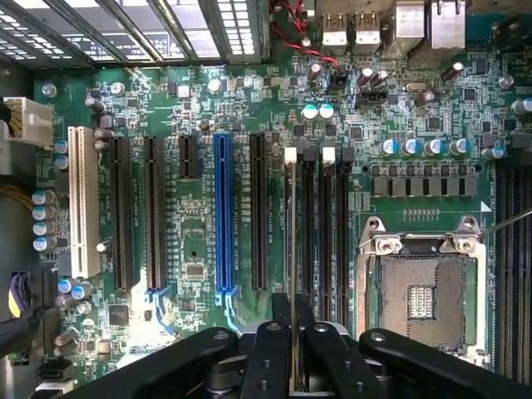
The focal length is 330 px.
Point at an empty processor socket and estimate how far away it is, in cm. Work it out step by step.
Location: (426, 291)
Edge pixels: (380, 300), (462, 301)
Apparent size = sqrt((462 - 380)^2 + (301 - 300)^2) = 82 px
Actual size ≈ 4.9 cm
Distance from the camera = focal length * actual size / apparent size = 330 * 4.9 / 82 = 19.7 cm
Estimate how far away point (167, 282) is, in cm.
19.8
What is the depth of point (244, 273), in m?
0.197
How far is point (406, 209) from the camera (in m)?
0.192
